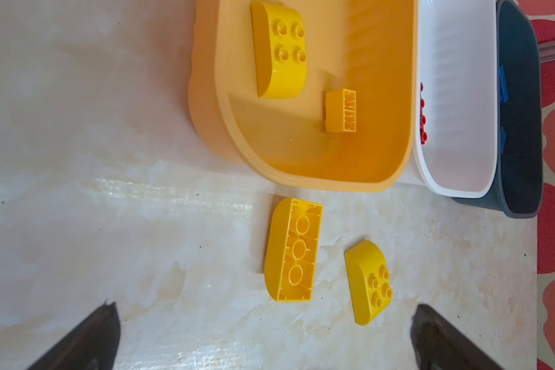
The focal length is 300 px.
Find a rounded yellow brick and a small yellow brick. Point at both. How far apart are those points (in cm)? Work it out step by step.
Rounded yellow brick: pixel (278, 49), depth ≈ 20.4 cm
Small yellow brick: pixel (343, 110), depth ≈ 24.2 cm
Gap in the image plane ≈ 6.4 cm
Depth gap = 24.2 − 20.4 = 3.8 cm
Straight-line distance = √(gap in the image plane² + depth gap²) = √(6.4² + 3.8²) = 7.4 cm
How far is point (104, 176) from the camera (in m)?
0.16
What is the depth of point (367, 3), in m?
0.26
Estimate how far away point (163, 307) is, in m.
0.18
